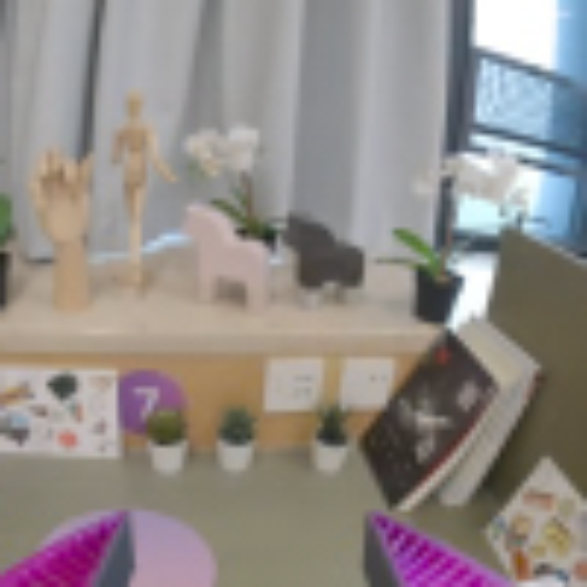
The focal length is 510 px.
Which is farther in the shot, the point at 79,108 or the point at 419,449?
the point at 79,108

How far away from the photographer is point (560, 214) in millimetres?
1479

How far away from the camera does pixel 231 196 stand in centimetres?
113.1

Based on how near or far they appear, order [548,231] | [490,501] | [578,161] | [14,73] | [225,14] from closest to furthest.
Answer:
[490,501]
[14,73]
[225,14]
[578,161]
[548,231]

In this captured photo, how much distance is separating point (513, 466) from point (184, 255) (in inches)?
29.31

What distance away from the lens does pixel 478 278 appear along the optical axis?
128.9 cm

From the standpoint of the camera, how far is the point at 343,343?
0.78m

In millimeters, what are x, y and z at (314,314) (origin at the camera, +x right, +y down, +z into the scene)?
(34, 32, 831)

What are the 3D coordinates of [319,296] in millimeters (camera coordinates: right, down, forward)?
(43, 4, 832)

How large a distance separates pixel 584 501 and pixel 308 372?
1.483ft

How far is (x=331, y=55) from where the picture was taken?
3.317ft

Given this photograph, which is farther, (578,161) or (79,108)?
(578,161)

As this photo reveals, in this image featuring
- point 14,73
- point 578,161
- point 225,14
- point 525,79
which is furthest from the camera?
point 578,161

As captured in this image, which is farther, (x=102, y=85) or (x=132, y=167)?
(x=102, y=85)

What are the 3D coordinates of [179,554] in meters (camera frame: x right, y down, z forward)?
(-0.139, 0.330, 0.579)

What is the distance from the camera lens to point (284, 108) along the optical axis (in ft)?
3.22

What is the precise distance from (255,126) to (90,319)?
0.53 metres

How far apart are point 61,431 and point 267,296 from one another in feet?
1.27

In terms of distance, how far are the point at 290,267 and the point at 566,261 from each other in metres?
0.53

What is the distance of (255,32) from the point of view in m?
0.97

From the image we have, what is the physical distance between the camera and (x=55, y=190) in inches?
26.57

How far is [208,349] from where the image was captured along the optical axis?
29.02 inches

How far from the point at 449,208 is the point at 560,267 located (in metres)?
0.68
